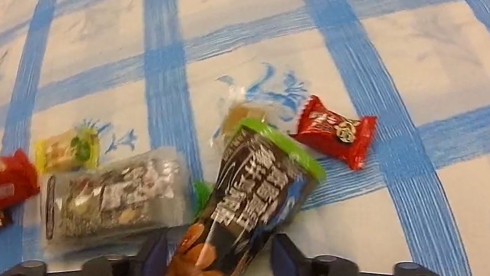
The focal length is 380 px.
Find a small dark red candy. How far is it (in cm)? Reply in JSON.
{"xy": [341, 138], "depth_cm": 17.3}
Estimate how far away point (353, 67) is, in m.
0.208
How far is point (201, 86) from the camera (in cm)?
22.6
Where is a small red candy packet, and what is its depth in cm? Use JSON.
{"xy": [6, 181], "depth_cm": 19.9}
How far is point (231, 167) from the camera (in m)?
0.146
